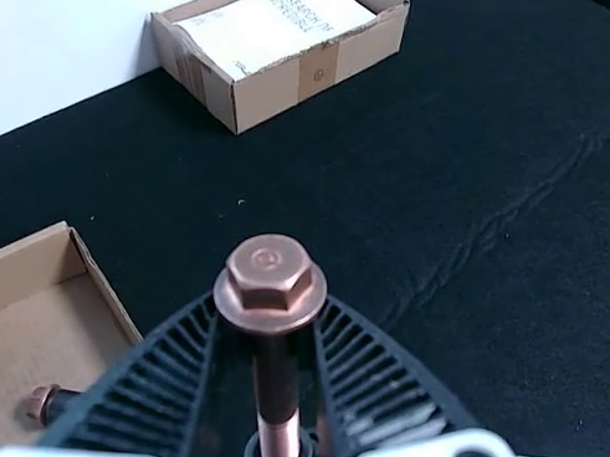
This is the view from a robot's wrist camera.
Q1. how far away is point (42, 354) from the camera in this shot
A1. About 14.6 inches from the camera.

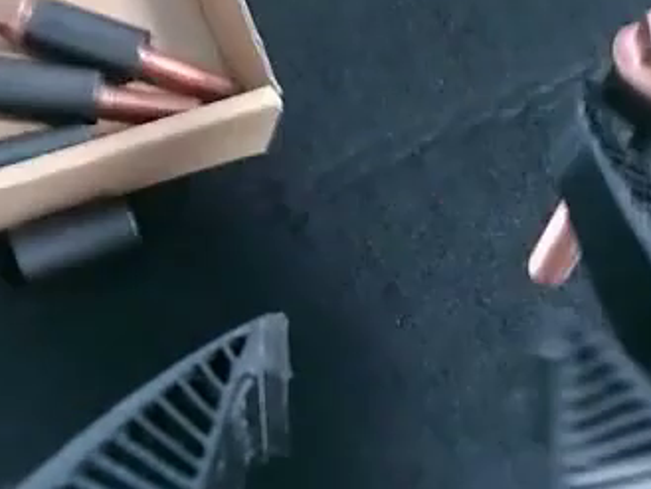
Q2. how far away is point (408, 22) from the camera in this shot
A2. About 12.7 inches from the camera.

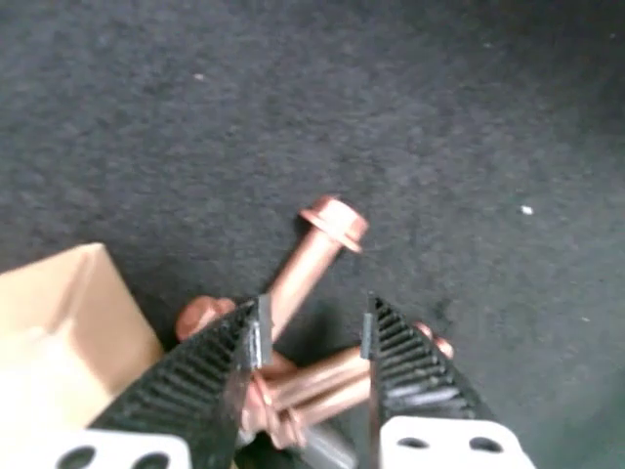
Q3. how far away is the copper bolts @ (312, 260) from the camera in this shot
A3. About 5.7 inches from the camera.

